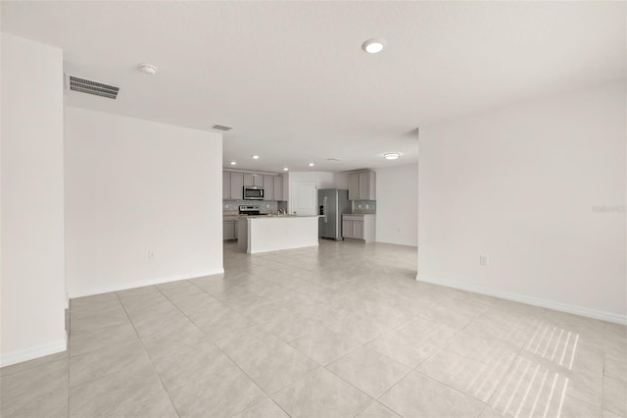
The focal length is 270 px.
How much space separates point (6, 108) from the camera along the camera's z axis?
2.04 meters

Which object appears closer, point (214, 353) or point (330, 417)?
point (330, 417)

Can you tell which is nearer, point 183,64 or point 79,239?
point 183,64

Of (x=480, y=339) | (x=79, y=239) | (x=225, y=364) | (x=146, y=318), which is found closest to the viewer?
(x=225, y=364)

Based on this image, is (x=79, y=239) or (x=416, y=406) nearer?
(x=416, y=406)

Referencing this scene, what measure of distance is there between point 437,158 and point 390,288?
6.88ft

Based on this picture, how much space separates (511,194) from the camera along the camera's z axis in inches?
136

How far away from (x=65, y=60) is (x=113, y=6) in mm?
1127

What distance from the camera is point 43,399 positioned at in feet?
5.49

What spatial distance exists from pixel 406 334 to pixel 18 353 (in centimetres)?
316

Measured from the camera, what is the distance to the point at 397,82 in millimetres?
2803

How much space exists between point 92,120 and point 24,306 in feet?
8.48

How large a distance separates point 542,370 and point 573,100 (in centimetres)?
288

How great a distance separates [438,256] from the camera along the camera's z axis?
416 centimetres

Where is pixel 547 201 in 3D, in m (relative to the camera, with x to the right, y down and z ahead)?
(2.76, -0.09, 3.20)

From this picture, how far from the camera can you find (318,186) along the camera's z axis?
10.3 meters

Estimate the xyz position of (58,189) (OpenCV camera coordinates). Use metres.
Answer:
(-2.11, -0.16, 2.24)

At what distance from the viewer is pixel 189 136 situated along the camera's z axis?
4449mm

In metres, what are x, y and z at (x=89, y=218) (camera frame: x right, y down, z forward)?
(-2.99, 0.12, 3.62)

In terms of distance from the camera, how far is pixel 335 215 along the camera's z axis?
31.2ft

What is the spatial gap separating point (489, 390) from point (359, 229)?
7.53 metres

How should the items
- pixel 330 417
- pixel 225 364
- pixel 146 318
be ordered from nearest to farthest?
pixel 330 417, pixel 225 364, pixel 146 318

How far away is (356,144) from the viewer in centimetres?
562
